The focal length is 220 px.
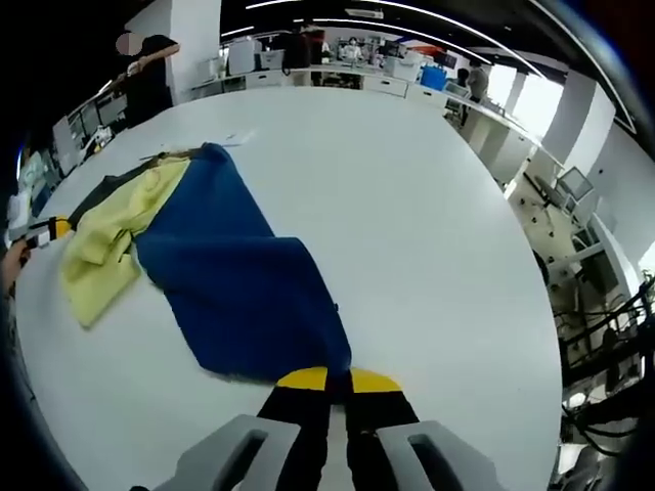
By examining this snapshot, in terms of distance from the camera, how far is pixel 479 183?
253 millimetres

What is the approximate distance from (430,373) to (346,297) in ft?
0.244

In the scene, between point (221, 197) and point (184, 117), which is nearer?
point (221, 197)

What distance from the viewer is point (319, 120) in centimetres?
35.2

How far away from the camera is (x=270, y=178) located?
221mm

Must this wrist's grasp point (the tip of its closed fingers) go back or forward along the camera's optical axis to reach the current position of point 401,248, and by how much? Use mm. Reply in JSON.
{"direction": "forward", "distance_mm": 36}

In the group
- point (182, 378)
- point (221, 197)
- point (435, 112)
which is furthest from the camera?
point (435, 112)

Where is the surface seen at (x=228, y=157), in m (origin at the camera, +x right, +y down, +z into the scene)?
(-0.132, -0.134, 0.222)

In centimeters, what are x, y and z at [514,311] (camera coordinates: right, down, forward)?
(15.4, 4.0, 13.6)

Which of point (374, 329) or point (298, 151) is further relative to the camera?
point (298, 151)

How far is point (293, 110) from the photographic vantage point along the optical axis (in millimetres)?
392

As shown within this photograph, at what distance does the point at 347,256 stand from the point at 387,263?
0.030 meters

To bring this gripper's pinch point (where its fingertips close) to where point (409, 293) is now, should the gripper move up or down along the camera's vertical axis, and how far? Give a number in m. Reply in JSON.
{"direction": "up", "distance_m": 0.036}

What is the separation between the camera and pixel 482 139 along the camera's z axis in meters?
1.927

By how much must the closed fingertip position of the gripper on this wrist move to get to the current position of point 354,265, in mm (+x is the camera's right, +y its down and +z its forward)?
(3, -55, 24)

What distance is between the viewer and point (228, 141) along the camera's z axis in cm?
29.4

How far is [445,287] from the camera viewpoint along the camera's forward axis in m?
0.145

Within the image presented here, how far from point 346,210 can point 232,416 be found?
180 mm

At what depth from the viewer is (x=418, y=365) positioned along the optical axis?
11.6cm

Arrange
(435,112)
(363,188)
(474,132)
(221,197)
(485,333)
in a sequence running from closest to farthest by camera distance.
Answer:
(485,333), (221,197), (363,188), (435,112), (474,132)

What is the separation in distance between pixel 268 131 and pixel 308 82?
2.699m

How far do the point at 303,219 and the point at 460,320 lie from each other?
14.7 cm

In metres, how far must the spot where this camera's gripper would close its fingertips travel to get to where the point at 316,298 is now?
0.042

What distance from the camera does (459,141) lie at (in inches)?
14.35

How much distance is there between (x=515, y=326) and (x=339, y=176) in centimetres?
22.7

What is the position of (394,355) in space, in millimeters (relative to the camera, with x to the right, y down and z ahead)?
(36, 55, 119)

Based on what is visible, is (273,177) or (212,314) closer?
(212,314)
